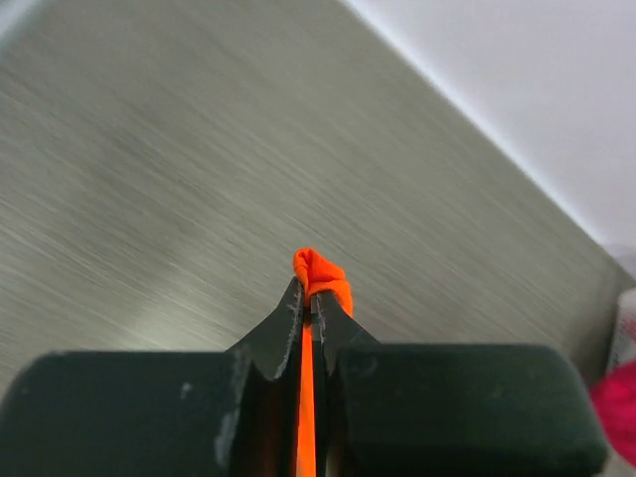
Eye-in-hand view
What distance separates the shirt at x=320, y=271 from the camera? around 140 mm
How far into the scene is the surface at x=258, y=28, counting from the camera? around 454 mm
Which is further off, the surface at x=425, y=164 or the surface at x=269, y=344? the surface at x=425, y=164
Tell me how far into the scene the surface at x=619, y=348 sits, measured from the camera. around 657 mm
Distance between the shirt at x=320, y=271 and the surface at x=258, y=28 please around 414 mm
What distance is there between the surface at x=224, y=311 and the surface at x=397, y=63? around 398 mm
